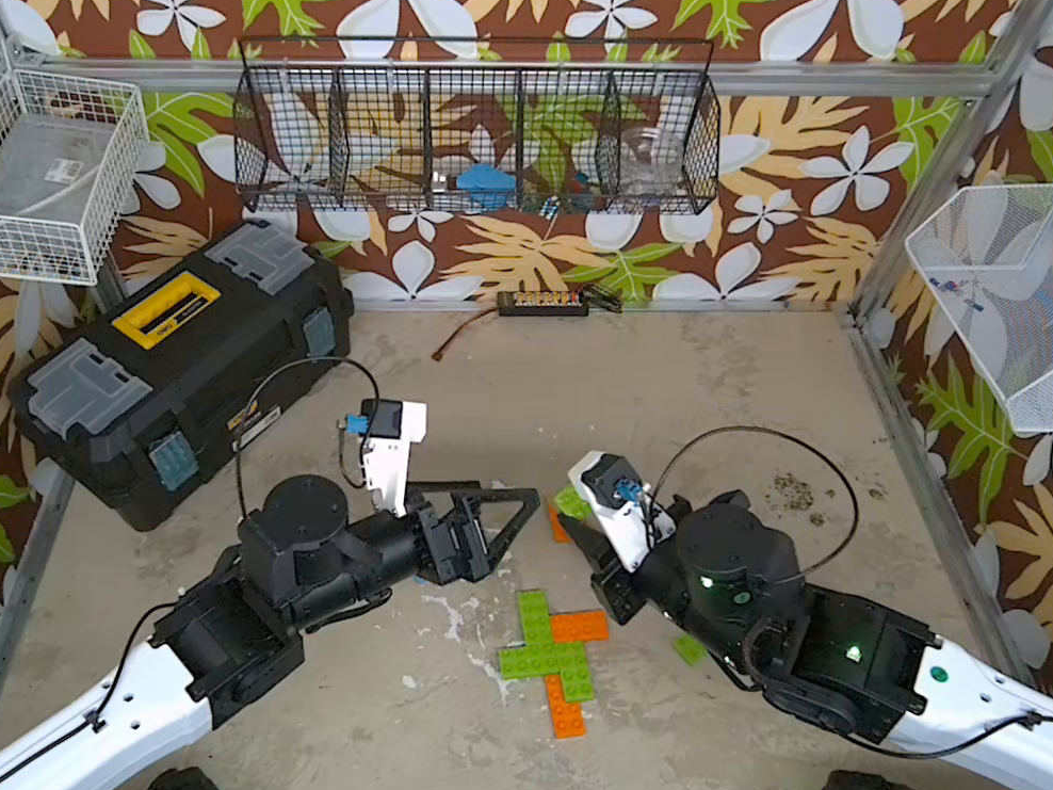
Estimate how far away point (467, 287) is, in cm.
125.1
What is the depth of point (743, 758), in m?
0.824
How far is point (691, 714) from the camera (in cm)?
84.9
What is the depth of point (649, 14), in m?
0.909
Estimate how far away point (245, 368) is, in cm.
96.3
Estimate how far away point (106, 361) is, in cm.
92.0
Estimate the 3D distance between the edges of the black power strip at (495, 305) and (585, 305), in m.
0.142
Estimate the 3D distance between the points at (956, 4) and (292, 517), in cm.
95.1
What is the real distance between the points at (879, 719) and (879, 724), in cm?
0.7
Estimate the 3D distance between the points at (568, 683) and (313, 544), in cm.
46.5
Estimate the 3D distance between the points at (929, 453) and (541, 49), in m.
0.786
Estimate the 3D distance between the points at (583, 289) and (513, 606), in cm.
55.0
